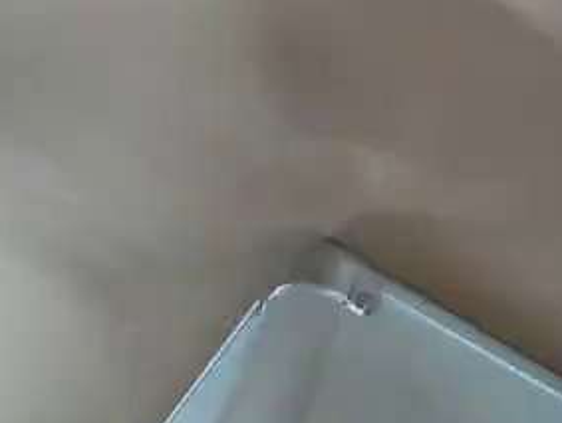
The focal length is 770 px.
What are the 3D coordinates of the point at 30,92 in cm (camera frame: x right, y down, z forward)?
(-6.6, -3.2, 21.3)

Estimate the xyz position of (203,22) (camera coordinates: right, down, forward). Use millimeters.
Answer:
(-18, -45, 185)

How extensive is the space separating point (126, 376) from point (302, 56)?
0.465ft

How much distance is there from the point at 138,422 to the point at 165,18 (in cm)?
15.8

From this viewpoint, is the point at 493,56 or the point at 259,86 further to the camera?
the point at 259,86

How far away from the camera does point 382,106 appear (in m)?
0.183

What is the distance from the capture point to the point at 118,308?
253 mm

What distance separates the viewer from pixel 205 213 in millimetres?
219

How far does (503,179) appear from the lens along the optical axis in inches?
7.26

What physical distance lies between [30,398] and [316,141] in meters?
0.167

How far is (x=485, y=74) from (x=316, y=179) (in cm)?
5.3

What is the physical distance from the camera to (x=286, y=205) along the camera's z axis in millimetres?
209

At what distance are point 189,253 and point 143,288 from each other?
0.024m

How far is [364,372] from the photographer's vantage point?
6.76 inches

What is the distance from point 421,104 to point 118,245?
10.6 centimetres

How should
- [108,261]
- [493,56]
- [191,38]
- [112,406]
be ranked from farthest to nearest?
[112,406] > [108,261] > [191,38] > [493,56]

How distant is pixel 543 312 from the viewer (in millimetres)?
204

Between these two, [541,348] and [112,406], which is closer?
[541,348]

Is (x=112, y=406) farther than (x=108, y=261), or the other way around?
(x=112, y=406)

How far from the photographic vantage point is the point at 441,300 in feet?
0.695

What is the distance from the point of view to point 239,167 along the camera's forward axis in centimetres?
20.6

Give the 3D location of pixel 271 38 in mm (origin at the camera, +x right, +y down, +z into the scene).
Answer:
(-2, -41, 182)

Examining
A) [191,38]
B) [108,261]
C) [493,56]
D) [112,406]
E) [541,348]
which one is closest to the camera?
[493,56]
